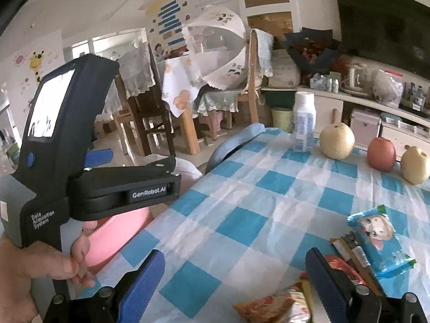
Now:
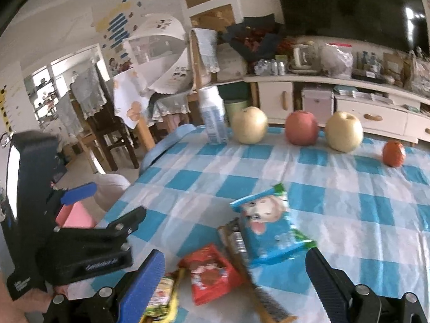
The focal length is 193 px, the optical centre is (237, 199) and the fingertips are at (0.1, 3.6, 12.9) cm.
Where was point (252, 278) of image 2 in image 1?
[382, 289]
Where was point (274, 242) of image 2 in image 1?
[392, 258]
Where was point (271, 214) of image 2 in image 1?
[384, 232]
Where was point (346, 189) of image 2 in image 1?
[420, 218]
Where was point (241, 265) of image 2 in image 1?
[370, 277]
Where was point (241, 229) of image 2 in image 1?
[360, 244]
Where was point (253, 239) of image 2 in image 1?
[376, 254]
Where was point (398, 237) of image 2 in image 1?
out of view
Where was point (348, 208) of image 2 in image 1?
[424, 235]
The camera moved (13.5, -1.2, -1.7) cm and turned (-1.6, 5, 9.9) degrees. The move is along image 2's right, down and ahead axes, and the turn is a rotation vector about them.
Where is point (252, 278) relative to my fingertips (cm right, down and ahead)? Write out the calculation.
In image 1: (382, 289)
Lens distortion: too large to triangulate
Depth ≈ 16.9 cm
Right of the camera ≈ 1.5 cm
Down from the camera ≈ 7.4 cm
From the fingertips = (right, down, depth) - fingertips = (1.5, 7.4, 16.9) - (0.1, 3.6, 12.9) = (1.4, 3.8, 4.0) cm
Between the fingers? no
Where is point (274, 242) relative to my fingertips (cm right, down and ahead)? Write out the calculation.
In image 1: (392, 258)
Lens distortion: too large to triangulate
Depth ≈ 19.3 cm
Right of the camera ≈ 3.8 cm
Down from the camera ≈ 4.5 cm
From the fingertips = (right, down, depth) - fingertips = (3.8, 4.5, 19.3) - (0.1, 3.6, 12.9) = (3.7, 0.9, 6.4) cm
Between the fingers? no
